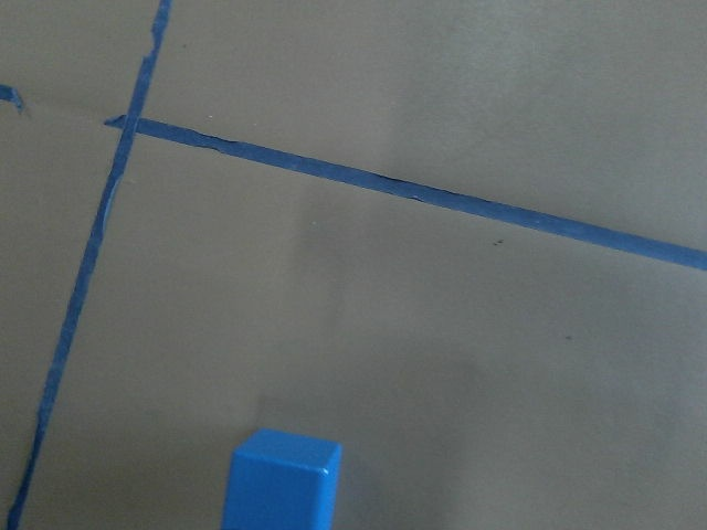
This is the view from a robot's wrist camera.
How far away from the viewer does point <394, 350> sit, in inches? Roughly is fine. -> about 12in
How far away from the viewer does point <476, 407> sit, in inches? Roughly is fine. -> about 11in
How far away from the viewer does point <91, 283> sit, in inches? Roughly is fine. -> about 13in
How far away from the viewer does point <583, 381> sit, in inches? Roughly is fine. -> about 11in
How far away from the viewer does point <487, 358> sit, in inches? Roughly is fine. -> about 11in
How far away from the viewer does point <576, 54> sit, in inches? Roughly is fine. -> about 12in
